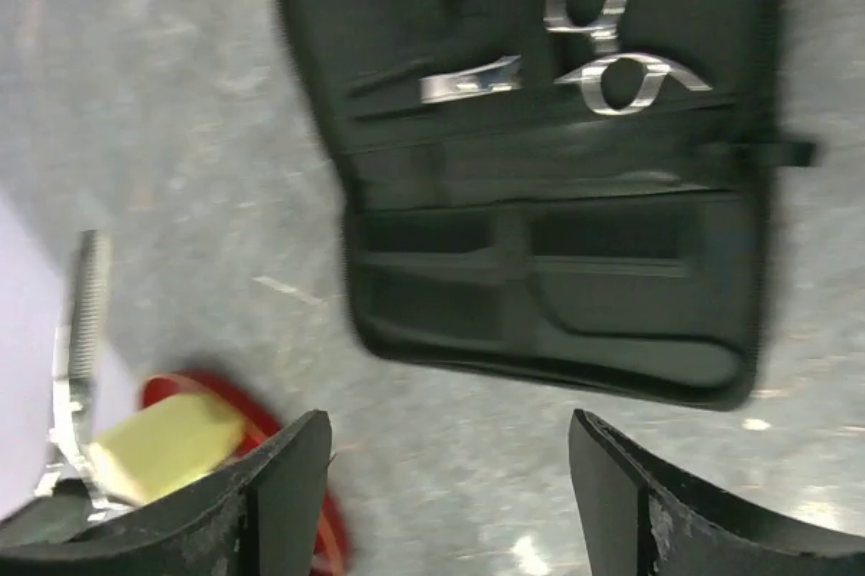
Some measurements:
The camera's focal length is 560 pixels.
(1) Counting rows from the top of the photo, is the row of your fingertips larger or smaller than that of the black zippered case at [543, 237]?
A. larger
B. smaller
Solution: A
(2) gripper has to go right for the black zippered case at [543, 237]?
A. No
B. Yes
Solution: B
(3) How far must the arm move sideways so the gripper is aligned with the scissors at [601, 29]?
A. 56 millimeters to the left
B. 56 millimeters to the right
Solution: B
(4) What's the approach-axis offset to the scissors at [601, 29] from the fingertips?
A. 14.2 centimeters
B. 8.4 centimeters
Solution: A
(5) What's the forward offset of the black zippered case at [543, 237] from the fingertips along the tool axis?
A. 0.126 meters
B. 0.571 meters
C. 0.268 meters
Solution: A
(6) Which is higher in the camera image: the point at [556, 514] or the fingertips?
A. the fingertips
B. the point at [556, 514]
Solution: A
